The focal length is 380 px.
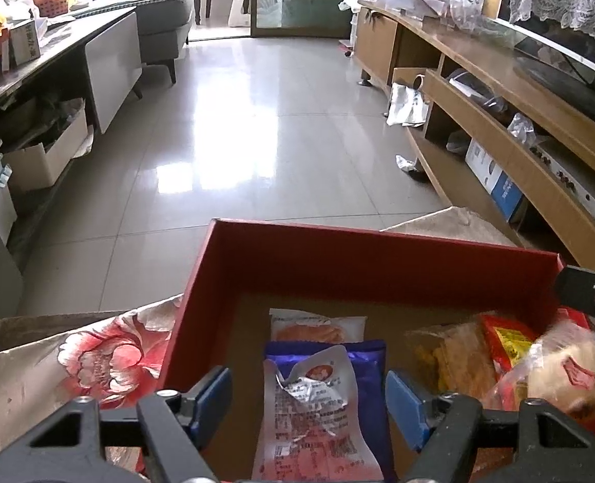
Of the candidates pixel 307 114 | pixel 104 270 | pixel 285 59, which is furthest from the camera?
pixel 285 59

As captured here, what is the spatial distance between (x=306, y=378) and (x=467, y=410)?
131mm

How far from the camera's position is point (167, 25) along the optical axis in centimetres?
131.5

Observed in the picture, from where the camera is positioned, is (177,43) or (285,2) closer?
(177,43)

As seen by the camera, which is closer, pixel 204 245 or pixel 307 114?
pixel 204 245

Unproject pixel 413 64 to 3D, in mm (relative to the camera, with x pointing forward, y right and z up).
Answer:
(1131, 373, 595)

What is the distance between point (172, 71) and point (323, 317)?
1565 mm

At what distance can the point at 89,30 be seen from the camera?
800 millimetres

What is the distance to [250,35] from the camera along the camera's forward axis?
224.9 centimetres

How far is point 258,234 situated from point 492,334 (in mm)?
179

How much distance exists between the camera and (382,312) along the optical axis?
11.79 inches

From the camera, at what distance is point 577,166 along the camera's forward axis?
45.1cm

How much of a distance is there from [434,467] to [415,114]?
996mm

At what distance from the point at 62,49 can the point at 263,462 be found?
85.3 cm

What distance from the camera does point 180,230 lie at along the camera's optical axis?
31.38 inches

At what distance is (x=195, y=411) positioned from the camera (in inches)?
3.74

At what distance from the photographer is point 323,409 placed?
7.58 inches

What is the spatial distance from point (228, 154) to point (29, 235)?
0.602 meters

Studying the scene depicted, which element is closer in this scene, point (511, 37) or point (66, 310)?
point (66, 310)

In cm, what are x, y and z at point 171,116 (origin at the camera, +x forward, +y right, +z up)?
(125.6, -44.3, 45.1)

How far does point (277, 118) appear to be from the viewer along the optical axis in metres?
1.246

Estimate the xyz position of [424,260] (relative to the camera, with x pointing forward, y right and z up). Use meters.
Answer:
(0.277, 0.095, -0.013)

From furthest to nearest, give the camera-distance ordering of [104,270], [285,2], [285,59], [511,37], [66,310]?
[285,2] > [285,59] > [511,37] > [104,270] > [66,310]
